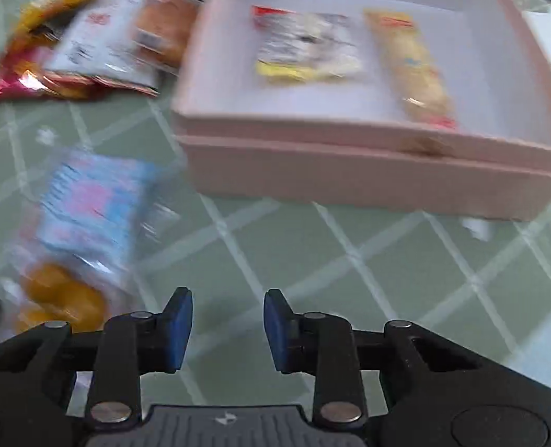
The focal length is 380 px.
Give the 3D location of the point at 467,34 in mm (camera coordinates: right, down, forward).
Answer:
(163, -151, 266)

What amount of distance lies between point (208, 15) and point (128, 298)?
149 millimetres

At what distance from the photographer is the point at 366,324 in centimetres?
18.2

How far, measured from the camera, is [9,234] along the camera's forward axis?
0.198 meters

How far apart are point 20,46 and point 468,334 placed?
1.225 ft

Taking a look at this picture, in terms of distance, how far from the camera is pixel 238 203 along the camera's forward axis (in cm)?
20.7

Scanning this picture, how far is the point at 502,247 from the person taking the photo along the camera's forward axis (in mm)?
197

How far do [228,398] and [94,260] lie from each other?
0.093 meters

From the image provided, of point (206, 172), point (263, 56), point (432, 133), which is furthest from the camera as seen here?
point (263, 56)

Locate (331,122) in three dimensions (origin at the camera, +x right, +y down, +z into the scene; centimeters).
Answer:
(2.2, -3.9, 14.8)

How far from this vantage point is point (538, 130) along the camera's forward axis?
184mm

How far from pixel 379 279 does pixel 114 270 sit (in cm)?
13.1

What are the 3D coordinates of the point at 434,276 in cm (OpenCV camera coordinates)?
(8.3, 2.8, 19.1)

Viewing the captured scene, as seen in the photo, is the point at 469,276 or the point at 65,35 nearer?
the point at 469,276

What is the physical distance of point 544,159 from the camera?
149 millimetres

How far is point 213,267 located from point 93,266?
60mm

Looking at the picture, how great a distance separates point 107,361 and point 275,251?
5.14 inches

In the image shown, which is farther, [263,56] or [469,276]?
[263,56]

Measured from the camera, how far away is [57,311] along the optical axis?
0.167 m

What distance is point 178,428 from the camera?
50 millimetres

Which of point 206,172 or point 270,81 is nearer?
point 206,172

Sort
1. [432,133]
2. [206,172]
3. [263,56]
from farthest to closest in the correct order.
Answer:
[263,56], [206,172], [432,133]

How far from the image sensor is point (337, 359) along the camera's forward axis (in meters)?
0.079
